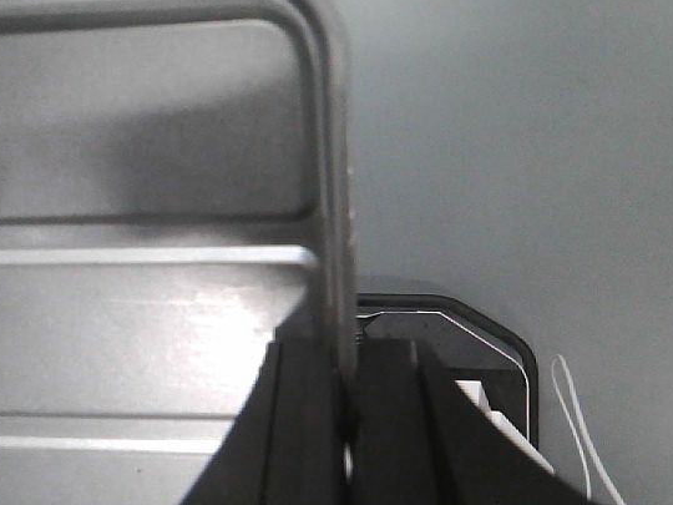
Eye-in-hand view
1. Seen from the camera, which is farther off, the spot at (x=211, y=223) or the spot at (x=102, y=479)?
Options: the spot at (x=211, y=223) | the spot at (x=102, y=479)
the spot at (x=102, y=479)
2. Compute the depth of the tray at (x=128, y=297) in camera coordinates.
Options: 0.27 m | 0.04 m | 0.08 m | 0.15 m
0.15 m
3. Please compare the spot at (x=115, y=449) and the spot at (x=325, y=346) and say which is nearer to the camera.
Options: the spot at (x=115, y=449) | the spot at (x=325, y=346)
the spot at (x=325, y=346)
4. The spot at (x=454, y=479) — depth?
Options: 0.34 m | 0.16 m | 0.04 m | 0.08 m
0.08 m
